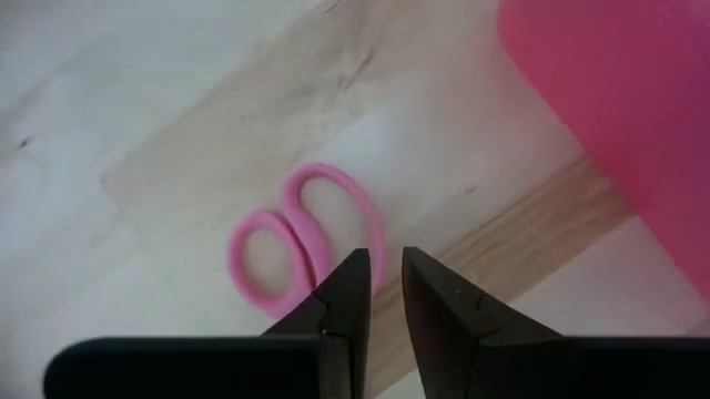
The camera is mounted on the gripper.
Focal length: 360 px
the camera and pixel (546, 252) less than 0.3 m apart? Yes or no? Yes
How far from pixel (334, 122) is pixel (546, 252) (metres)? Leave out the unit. 0.091
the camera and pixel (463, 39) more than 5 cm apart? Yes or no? Yes
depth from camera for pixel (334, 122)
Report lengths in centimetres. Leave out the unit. 13.4
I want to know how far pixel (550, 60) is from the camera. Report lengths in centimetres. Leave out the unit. 12.8
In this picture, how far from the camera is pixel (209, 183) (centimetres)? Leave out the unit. 13.8
